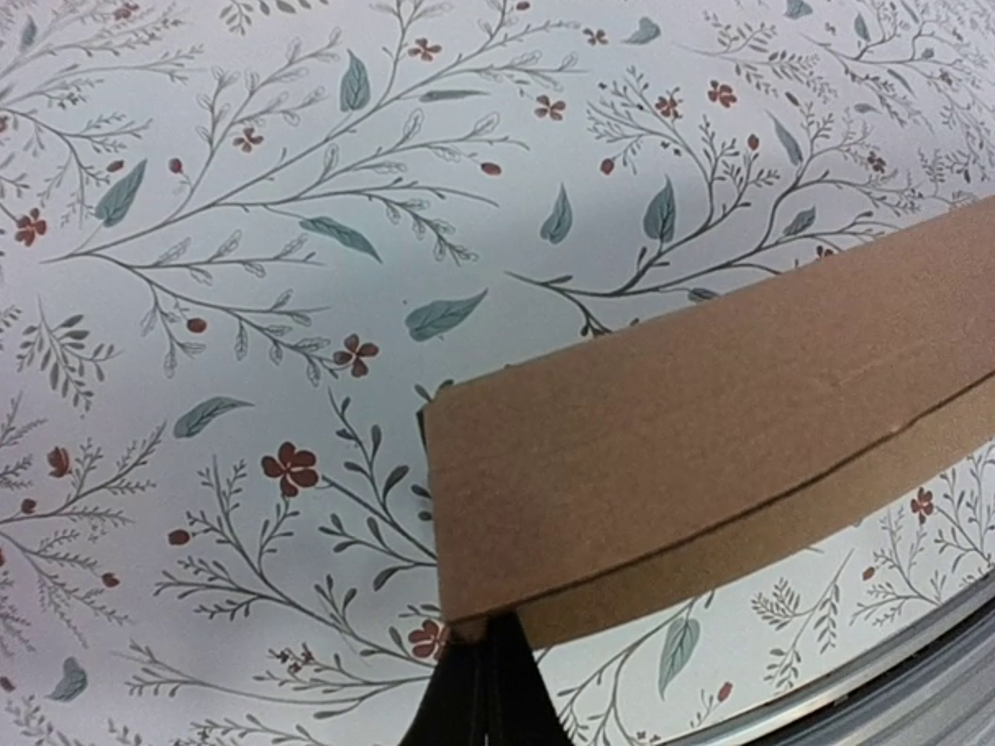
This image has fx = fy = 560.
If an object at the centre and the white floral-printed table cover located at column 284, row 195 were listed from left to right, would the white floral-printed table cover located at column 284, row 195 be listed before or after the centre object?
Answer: before
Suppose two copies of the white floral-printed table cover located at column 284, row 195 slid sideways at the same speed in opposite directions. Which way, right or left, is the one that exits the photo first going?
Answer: left
